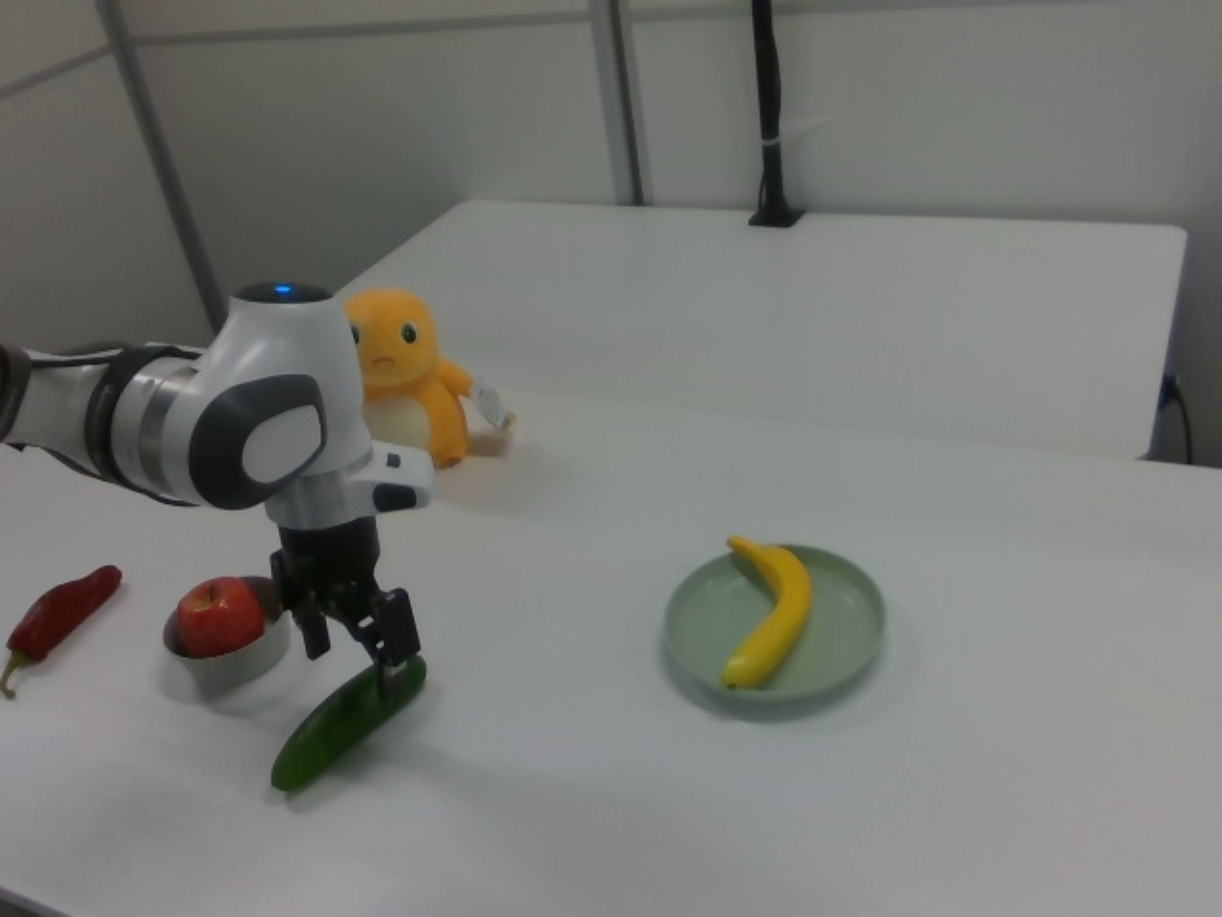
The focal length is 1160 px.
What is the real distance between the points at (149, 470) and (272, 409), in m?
0.090
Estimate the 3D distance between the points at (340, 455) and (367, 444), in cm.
3.7
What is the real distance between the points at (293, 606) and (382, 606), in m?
0.136
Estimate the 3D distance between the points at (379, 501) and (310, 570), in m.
0.081
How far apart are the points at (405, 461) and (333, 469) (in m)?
0.065
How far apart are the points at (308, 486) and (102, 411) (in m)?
0.151
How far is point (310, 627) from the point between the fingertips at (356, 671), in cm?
5.5
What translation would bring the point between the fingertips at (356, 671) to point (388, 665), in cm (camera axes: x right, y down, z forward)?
3.8, -1.4, -5.3
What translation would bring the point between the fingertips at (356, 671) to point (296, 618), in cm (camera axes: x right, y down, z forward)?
-5.0, -4.6, -0.3
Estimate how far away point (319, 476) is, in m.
0.854
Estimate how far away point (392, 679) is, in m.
0.949
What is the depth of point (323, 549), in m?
0.890
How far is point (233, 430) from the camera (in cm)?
75.1
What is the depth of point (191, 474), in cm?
75.0
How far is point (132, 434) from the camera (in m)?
0.766
